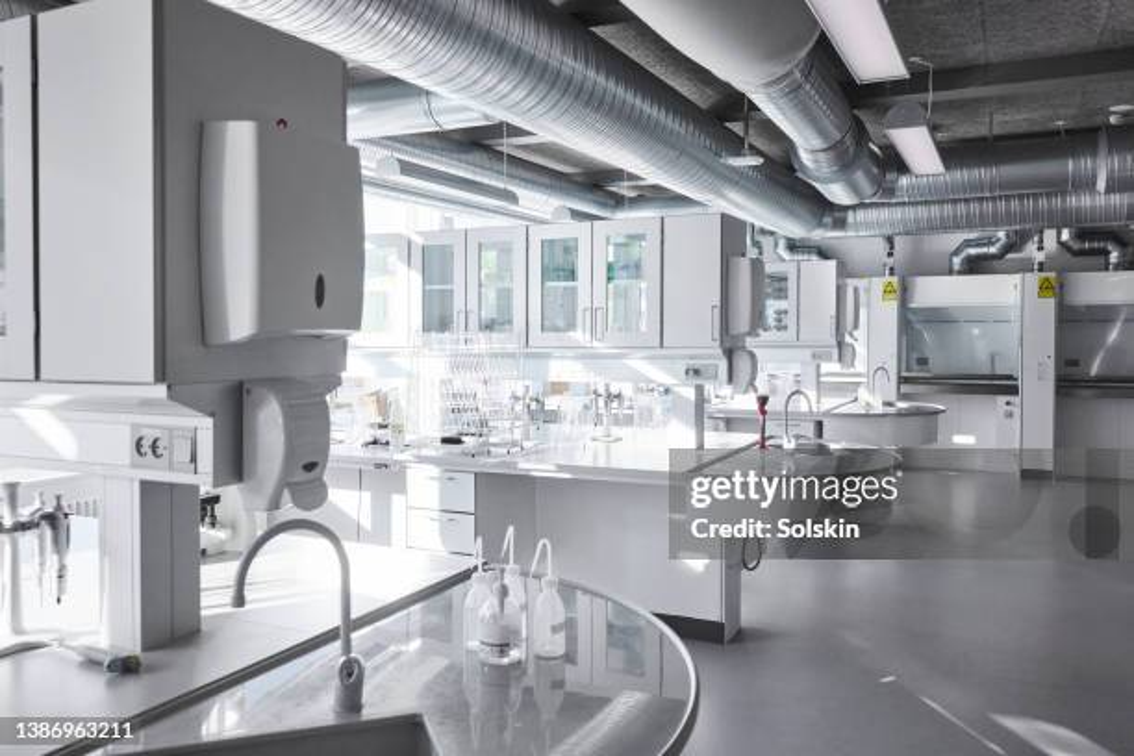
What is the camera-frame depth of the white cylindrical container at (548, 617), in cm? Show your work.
Edges: (549, 575), (548, 659)
Actual size parallel to the image plane ≈ 18.2 cm
Size in the image = √((549 − 548)² + (659 − 575)²) = 84 px
Focal length ≈ 870 px
Depth = focal length × actual size / size in the image = 870 × 18.2 / 84 = 188.5 cm
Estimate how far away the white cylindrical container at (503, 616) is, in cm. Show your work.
Edges: (500, 578), (503, 665)
Actual size parallel to the image plane ≈ 18.5 cm
Size in the image = √((503 − 500)² + (665 − 578)²) = 87 px
Depth = focal length × actual size / size in the image = 870 × 18.5 / 87 = 185.0 cm
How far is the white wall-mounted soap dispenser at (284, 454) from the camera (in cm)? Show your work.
Edges: (274, 380), (274, 511)
Actual size parallel to the image plane ≈ 26.7 cm
Size in the image = 511 − 380 = 131 px
Depth = focal length × actual size / size in the image = 870 × 26.7 / 131 = 177.3 cm
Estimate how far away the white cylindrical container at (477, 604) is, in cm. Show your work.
Edges: (485, 569), (466, 648)
Actual size parallel to the image plane ≈ 18.6 cm
Size in the image = √((485 − 466)² + (648 − 569)²) = 81 px
Depth = focal length × actual size / size in the image = 870 × 18.6 / 81 = 199.8 cm
